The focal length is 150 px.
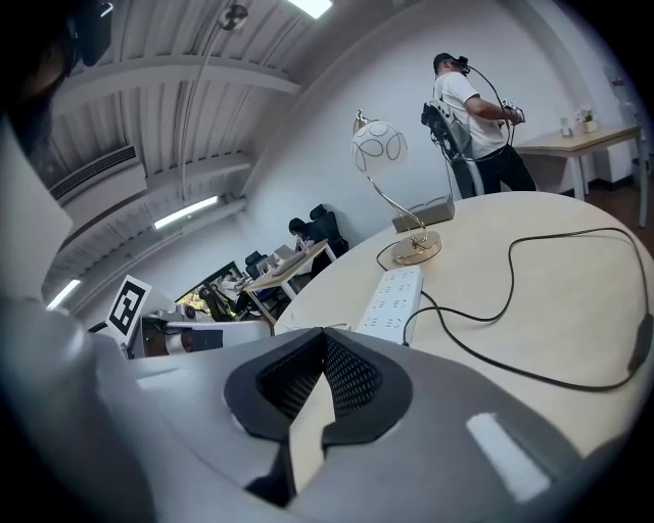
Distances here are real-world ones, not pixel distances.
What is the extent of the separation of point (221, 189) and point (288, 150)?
6.747ft

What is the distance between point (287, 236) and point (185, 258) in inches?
96.84

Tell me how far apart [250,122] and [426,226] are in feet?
9.300

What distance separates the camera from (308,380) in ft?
0.279

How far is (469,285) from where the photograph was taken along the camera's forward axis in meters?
0.208

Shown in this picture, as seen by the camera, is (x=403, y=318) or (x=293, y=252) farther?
(x=293, y=252)

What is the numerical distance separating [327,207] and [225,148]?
6.694 ft

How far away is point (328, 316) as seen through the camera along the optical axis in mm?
376

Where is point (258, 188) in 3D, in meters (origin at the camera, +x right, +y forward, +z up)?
(-1.392, 2.847, 1.400)

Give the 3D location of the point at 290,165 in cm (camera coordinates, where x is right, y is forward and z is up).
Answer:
(-55.9, 218.3, 142.8)

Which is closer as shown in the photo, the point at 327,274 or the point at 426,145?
the point at 327,274

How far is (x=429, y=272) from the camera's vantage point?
303 millimetres

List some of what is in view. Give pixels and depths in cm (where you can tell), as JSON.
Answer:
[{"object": "person", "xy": [470, 103]}, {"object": "lamp", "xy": [378, 146], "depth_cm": 25.3}]

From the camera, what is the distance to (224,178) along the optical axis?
270.4cm

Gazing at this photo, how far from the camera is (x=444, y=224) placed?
0.446m

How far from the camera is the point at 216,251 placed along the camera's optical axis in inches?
129.60

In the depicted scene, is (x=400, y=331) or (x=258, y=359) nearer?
(x=258, y=359)

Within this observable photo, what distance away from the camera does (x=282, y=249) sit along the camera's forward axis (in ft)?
5.646
